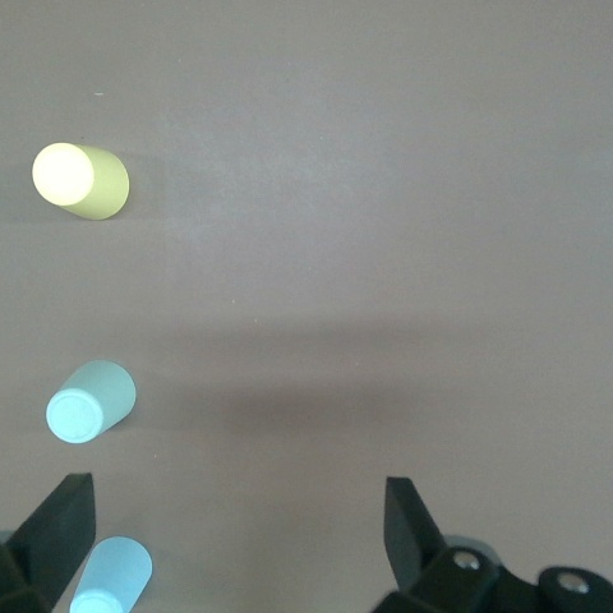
Robot, how far are your fingertips from the yellow cup @ (83,179)? Approx. 37.3 centimeters.
How far away from the fingertips is the light blue cup @ (97,396)? Approx. 36.9 centimeters.
